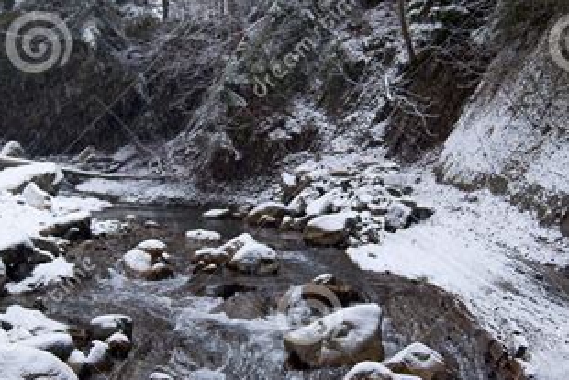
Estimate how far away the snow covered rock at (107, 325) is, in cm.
500.0
